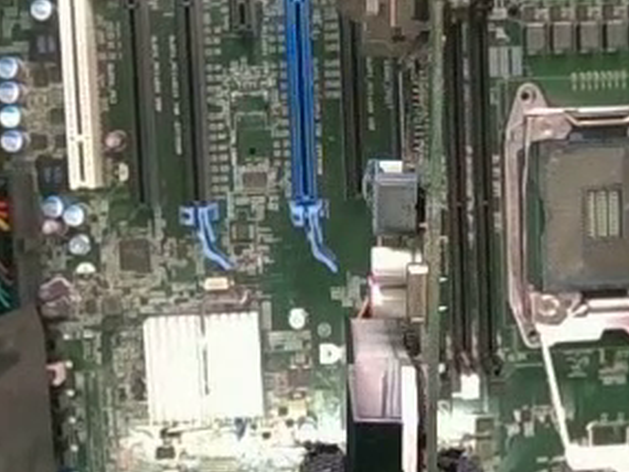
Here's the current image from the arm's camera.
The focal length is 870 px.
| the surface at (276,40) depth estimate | 33.0 centimeters |
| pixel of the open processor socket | (608,210) |
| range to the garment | no garment in view |
